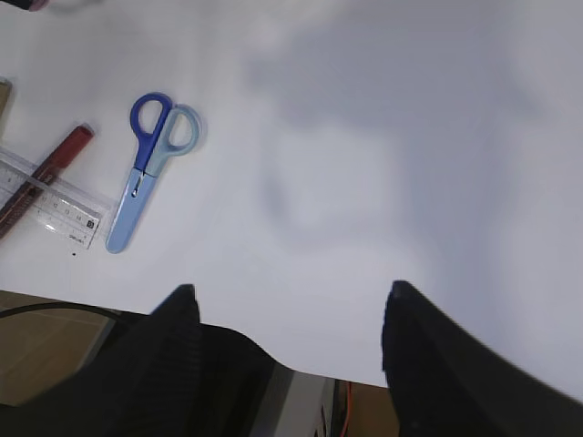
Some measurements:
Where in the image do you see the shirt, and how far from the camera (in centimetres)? shirt not visible
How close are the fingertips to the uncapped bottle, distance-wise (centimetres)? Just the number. not in the image
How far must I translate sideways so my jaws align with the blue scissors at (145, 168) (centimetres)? 9.9 to the left
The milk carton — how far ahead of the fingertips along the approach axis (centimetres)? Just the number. not visible
